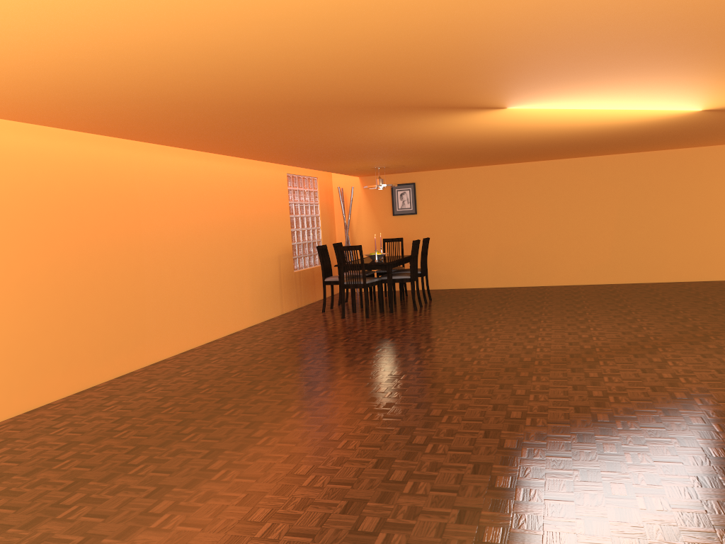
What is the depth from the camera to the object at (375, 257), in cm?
766.1
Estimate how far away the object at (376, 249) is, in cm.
737.8
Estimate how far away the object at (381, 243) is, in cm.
791.9
